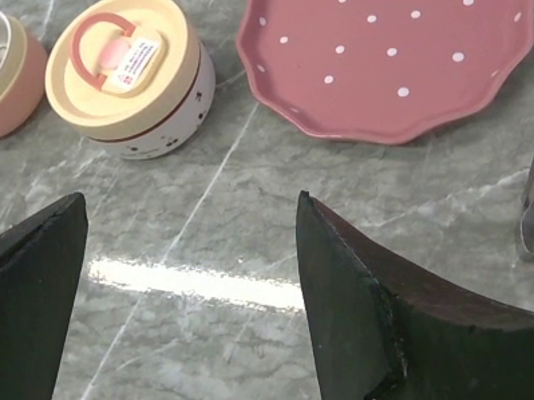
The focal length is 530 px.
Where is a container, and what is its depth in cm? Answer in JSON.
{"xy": [130, 74], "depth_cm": 36.2}
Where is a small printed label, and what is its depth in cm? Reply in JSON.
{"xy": [145, 50], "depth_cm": 36.6}
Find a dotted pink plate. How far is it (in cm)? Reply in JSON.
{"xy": [388, 27], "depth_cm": 36.6}
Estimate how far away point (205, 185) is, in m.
0.379
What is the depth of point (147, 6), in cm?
39.1
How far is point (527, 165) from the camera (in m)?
0.304
